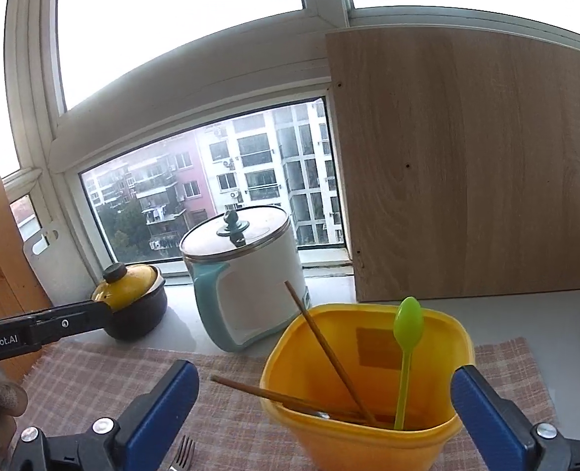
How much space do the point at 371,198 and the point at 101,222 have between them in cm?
70.2

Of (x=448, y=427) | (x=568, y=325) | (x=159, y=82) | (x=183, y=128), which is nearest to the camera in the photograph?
(x=448, y=427)

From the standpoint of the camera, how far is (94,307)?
0.587ft

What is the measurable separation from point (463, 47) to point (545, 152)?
0.193m

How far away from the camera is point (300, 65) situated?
1.333 feet

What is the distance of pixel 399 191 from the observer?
15.83 inches

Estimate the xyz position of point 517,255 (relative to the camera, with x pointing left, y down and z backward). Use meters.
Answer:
(-0.349, 0.020, -0.372)

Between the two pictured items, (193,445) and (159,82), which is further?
(159,82)

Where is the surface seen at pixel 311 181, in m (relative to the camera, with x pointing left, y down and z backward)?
(-0.040, -0.103, -0.566)

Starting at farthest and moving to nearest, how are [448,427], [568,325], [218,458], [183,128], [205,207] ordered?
1. [205,207]
2. [183,128]
3. [568,325]
4. [218,458]
5. [448,427]

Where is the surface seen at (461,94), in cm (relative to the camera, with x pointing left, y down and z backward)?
(-22.4, -20.2, -33.5)

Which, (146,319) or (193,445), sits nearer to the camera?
(193,445)

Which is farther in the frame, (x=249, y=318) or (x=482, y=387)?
(x=249, y=318)

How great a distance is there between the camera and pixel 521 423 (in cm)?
5.3

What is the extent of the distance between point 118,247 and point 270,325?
55.8 cm

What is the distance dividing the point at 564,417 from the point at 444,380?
0.185 metres

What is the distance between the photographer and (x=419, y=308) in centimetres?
21.8

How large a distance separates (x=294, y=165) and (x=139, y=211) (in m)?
0.400

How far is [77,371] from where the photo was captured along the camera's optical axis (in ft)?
1.408

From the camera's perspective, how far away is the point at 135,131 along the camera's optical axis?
0.512 m

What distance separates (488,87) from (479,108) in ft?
0.125

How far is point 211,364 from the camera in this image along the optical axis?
40.3 centimetres

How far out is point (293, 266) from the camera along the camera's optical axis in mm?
441
